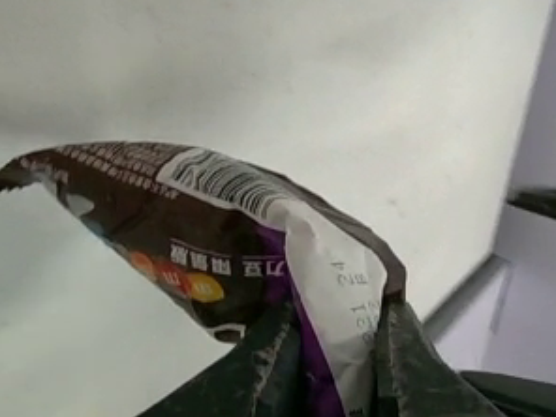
nearer to lens (the bar at (x=190, y=230) / the point at (x=126, y=277)):
the bar at (x=190, y=230)
depth separation the point at (x=194, y=395) to the point at (x=23, y=365):
141 mm
range to the point at (x=487, y=185):
575 mm
the point at (x=66, y=92) distance from viewpoint:
211 mm
distance camera to the point at (x=325, y=21):
302 mm
depth reading for the point at (x=181, y=228):
138 mm
distance between the point at (x=181, y=228) and the point at (x=194, y=395):
49 mm
